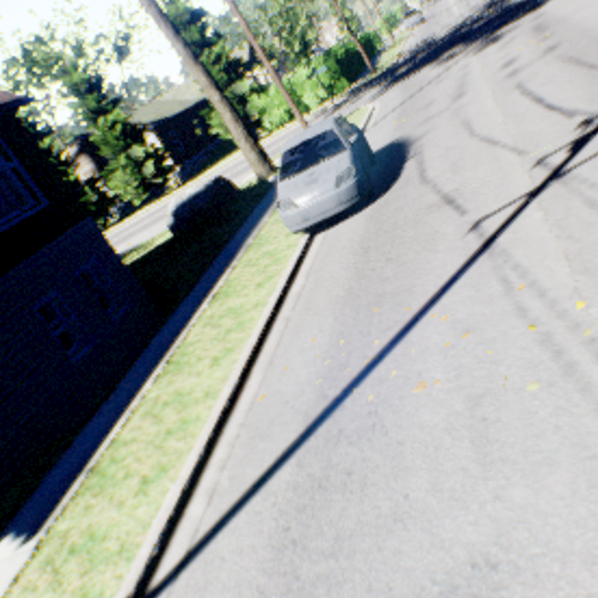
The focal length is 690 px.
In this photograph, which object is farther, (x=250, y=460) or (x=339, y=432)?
(x=250, y=460)

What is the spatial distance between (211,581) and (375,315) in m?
3.86

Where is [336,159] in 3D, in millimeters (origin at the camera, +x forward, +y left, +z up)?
(14081, -832, 2913)

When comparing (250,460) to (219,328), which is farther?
(219,328)

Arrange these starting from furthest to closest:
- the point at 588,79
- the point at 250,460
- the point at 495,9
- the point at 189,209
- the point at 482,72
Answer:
1. the point at 495,9
2. the point at 189,209
3. the point at 482,72
4. the point at 588,79
5. the point at 250,460

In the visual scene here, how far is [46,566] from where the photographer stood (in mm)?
7691

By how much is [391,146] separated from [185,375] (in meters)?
9.99

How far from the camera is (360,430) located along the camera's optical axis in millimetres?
6511

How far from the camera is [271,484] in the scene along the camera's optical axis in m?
6.64

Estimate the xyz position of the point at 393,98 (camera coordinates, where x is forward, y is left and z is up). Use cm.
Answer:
(2661, -380, 796)

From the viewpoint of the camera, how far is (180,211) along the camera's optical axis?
26060 mm

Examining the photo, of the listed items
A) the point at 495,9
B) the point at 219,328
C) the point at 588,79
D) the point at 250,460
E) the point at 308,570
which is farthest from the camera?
the point at 495,9

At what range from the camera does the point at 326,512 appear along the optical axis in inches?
226

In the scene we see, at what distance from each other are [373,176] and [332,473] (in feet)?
35.6

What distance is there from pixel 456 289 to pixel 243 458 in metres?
3.01

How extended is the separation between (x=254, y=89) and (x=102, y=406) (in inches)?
1387

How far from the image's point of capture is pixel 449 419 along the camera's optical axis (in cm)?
580

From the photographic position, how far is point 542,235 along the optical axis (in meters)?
7.80

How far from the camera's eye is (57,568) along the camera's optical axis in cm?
750

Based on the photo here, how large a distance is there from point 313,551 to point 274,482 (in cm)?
130

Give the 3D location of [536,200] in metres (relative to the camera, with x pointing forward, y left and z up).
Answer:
(8.82, -3.15, 1.32)

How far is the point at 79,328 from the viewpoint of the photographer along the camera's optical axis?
679 inches
